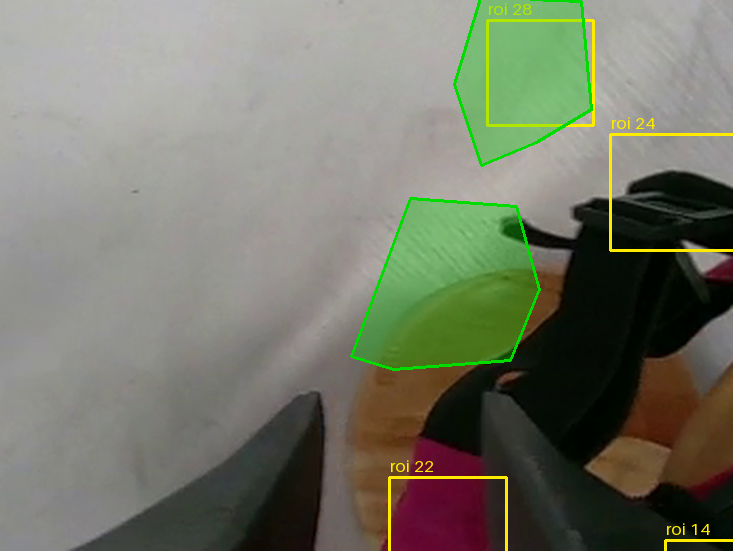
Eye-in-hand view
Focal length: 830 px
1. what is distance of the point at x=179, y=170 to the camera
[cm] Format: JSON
{"value_cm": 33.5}
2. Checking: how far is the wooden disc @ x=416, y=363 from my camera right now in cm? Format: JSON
{"value_cm": 32.3}
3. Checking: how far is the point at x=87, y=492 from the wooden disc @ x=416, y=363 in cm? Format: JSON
{"value_cm": 13.5}
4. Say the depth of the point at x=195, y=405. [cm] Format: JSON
{"value_cm": 32.9}
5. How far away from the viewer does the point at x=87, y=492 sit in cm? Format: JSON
{"value_cm": 31.9}
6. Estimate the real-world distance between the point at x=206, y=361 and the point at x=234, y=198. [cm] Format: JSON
{"value_cm": 6.6}
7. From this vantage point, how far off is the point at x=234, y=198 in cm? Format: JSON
{"value_cm": 33.8}
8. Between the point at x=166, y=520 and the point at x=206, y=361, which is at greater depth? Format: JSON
{"value": "point at x=206, y=361"}
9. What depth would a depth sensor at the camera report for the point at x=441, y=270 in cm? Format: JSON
{"value_cm": 35.2}
